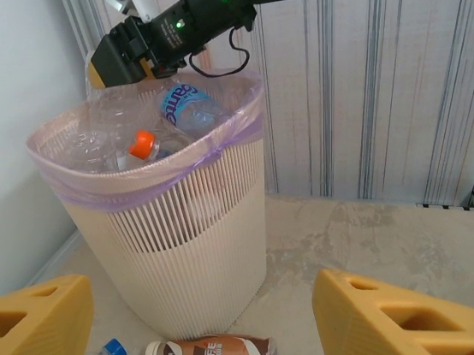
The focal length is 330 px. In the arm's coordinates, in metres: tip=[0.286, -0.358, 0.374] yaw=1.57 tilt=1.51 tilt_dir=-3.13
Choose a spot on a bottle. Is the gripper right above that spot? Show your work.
Bottle: pixel (214, 352)
Spot straight below the gripper: below the image
Gap right in the image ≈ -0.044 m
Gap up in the image ≈ 0.161 m
Image right, in the arm's axes = (cos(yaw), sin(yaw)) = (cos(1.57), sin(1.57)) = (0.001, 1.000)
Image up, in the arm's axes = (-sin(yaw), cos(yaw)) = (-1.000, 0.001)
Move = gap right × image right + gap up × image up = -0.044 × (0.001, 1.000) + 0.161 × (-1.000, 0.001) = (-0.161, -0.044) m
Target = tip + move = (0.286, -0.358) + (-0.161, -0.044) = (0.125, -0.402) m
Length of the move = √((-0.161)² + (-0.044)²) = 0.167 m
Lined up (within 0.02 m)? 0.167 ≥ 0.02, so no
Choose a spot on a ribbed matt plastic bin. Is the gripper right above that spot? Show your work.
Ribbed matt plastic bin: pixel (172, 227)
Spot straight below the gripper: below the image
Gap right in the image ≈ -0.055 m
Gap up in the image ≈ 0.194 m
Image right, in the arm's axes = (cos(yaw), sin(yaw)) = (cos(1.57), sin(1.57)) = (0.001, 1.000)
Image up, in the arm's axes = (-sin(yaw), cos(yaw)) = (-1.000, 0.001)
Move = gap right × image right + gap up × image up = -0.055 × (0.001, 1.000) + 0.194 × (-1.000, 0.001) = (-0.194, -0.055) m
Target = tip + move = (0.286, -0.358) + (-0.194, -0.055) = (0.092, -0.413) m
Length of the move = √((-0.194)² + (-0.055)²) = 0.202 m
Lined up (within 0.02 m)? 0.202 ≥ 0.02, so no
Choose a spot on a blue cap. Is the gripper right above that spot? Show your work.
Blue cap: pixel (113, 348)
Spot straight below the gripper: below the image
Gap right in the image ≈ -0.179 m
Gap up in the image ≈ 0.193 m
Image right, in the arm's axes = (cos(yaw), sin(yaw)) = (cos(1.57), sin(1.57)) = (0.001, 1.000)
Image up, in the arm's axes = (-sin(yaw), cos(yaw)) = (-1.000, 0.001)
Move = gap right × image right + gap up × image up = -0.179 × (0.001, 1.000) + 0.193 × (-1.000, 0.001) = (-0.193, -0.179) m
Target = tip + move = (0.286, -0.358) + (-0.193, -0.179) = (0.093, -0.537) m
Length of the move = √((-0.193)² + (-0.179)²) = 0.263 m
Lined up (within 0.02 m)? 0.263 ≥ 0.02, so no
